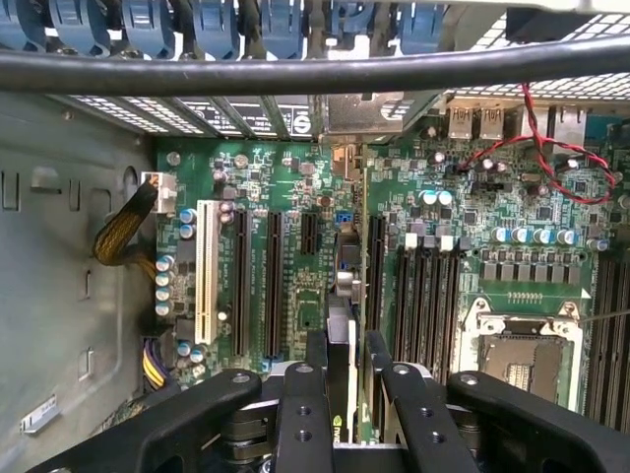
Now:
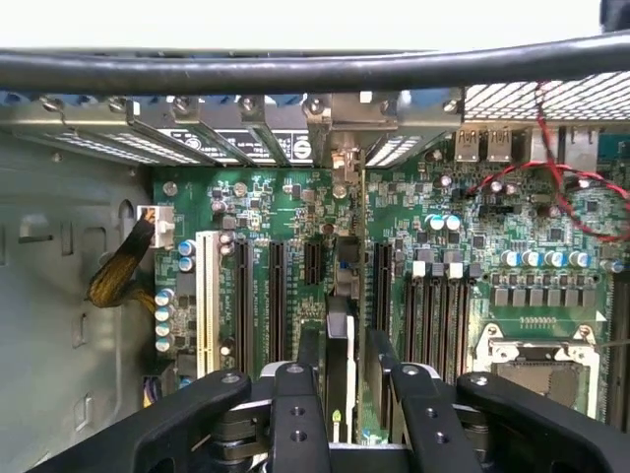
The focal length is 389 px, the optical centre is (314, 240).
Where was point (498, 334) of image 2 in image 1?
[486, 308]
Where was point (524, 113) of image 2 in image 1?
[515, 90]
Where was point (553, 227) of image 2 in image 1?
[543, 205]
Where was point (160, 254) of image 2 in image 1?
[162, 222]
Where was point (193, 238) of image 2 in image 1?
[194, 207]
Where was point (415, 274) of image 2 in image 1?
[408, 245]
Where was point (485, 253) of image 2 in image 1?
[476, 229]
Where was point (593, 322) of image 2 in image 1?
[577, 299]
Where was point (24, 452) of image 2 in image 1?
[31, 391]
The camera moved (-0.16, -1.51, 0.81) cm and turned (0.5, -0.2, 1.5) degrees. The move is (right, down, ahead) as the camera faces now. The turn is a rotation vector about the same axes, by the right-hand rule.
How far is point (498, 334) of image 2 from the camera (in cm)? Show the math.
Match in image 1: (486, 308)
Lens distortion: small
With the camera's turn undone = (486, 308) rotated by (-0.5, 0.2, -1.5) degrees = (490, 307)
Shift in y = 307 - 334 = -27 px
Pixels from centre = 307 - 240 = 67 px
Depth = (focal length * move down - pixels from centre * move ahead) / shift = (389 * (-1.51) - 67 * 0.81) / (-27) = (-587.39 - 54.27) / (-27) = -641.66 / (-27) = 23.8 cm
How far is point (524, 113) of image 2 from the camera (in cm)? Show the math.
Match in image 1: (515, 90)
Lens distortion: small
With the camera's turn undone = (515, 90) rotated by (-0.5, 0.2, -1.5) degrees = (512, 88)
Shift in y = 88 - 113 = -25 px
Pixels from centre = 88 - 240 = -152 px
Depth = (focal length * move down - pixels from centre * move ahead) / shift = (389 * (-1.51) - (-152) * 0.81) / (-25) = (-587.39 - (-123.12)) / (-25) = -464.27 / (-25) = 18.6 cm
